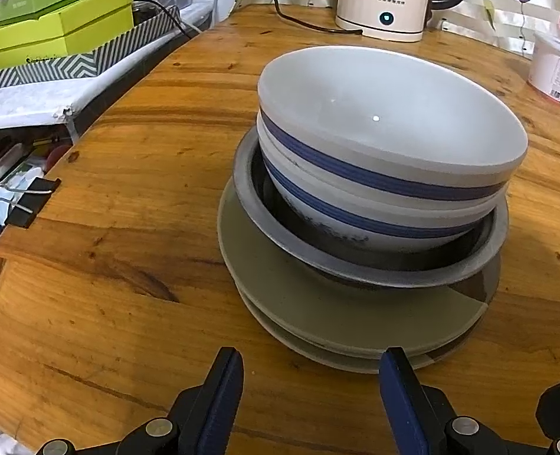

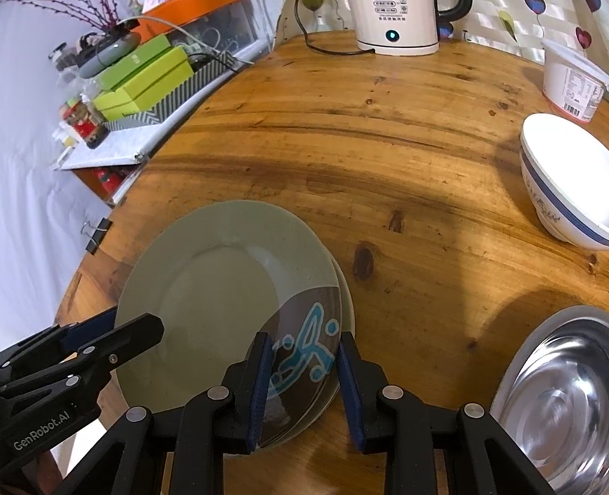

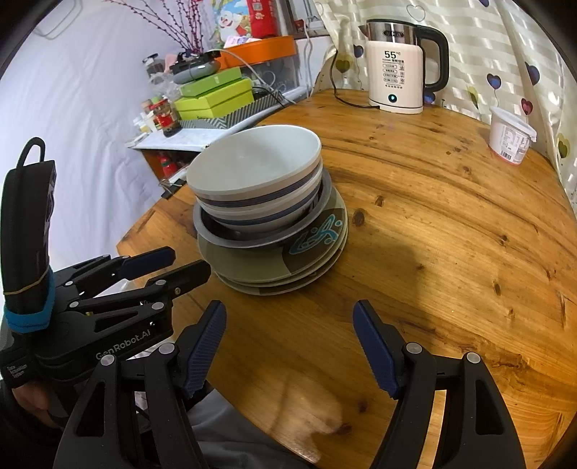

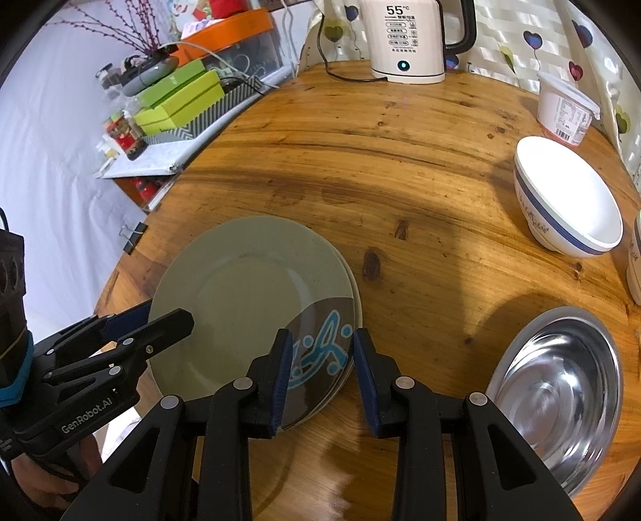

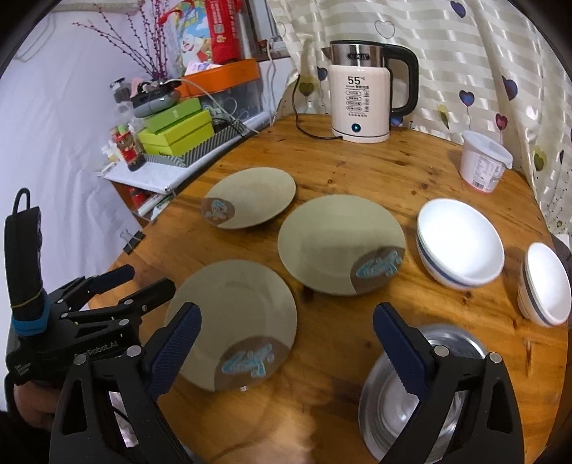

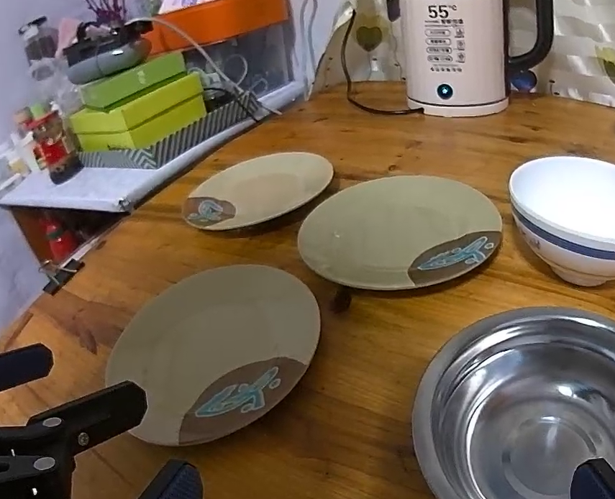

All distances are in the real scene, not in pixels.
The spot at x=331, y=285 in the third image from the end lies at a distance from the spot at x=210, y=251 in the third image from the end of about 4 inches.
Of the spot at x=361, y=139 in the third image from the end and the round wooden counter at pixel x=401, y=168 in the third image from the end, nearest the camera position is the round wooden counter at pixel x=401, y=168 in the third image from the end.
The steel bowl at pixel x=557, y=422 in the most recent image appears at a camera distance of 7 inches.
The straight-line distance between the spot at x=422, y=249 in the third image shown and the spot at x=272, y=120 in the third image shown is 17 inches.
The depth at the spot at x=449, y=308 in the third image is 6 inches.
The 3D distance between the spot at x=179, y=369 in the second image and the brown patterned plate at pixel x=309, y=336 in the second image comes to 3 inches.
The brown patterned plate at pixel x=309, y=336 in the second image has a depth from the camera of 5 inches.
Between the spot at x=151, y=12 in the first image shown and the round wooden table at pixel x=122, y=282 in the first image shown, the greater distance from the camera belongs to the spot at x=151, y=12 in the first image shown.
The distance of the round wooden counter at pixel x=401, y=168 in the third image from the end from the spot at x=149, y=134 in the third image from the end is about 26 inches.
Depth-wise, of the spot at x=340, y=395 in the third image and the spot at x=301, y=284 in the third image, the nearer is the spot at x=340, y=395 in the third image.
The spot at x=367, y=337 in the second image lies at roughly 6 inches from the camera.
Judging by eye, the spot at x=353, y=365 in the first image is 6 inches from the camera.
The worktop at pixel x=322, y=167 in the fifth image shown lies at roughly 15 inches from the camera.
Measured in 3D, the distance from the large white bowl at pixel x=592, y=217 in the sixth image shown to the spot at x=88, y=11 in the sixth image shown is 45 inches.
